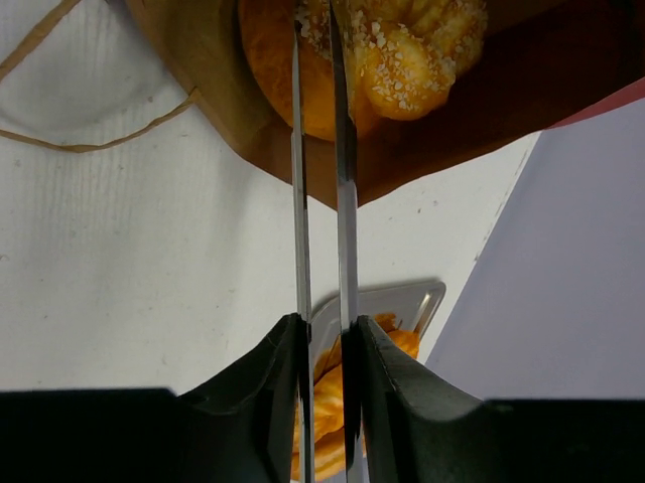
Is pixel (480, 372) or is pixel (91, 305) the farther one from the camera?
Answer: pixel (480, 372)
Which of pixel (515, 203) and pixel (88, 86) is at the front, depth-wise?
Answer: pixel (88, 86)
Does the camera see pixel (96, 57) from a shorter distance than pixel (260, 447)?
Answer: no
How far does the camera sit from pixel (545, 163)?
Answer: 22.4 in
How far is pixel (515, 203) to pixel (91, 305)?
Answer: 22.4 in
